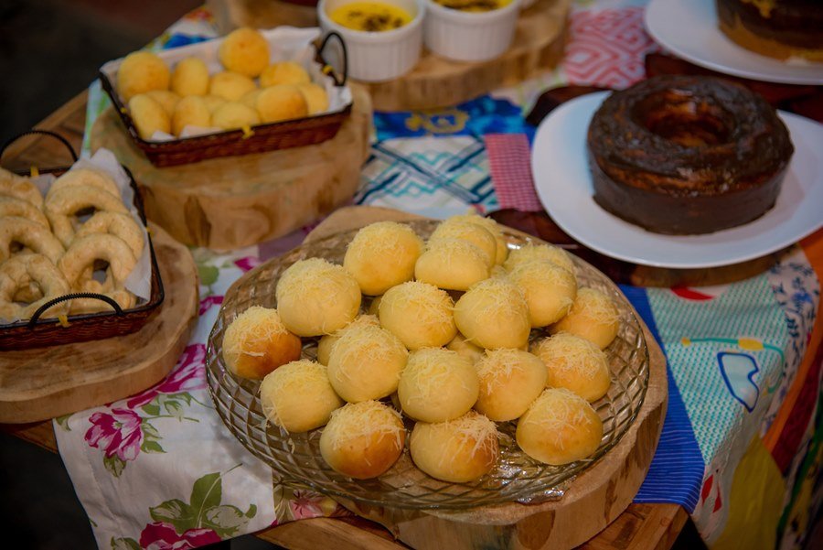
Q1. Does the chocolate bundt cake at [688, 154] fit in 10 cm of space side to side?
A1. nope

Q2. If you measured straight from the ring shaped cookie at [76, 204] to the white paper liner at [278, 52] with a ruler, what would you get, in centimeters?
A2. 34.6

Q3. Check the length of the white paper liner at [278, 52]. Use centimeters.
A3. 27.3

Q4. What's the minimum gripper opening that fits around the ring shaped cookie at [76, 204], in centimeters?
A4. 7.2

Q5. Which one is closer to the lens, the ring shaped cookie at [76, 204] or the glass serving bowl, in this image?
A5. glass serving bowl

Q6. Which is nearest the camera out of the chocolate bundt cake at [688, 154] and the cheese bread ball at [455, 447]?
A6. cheese bread ball

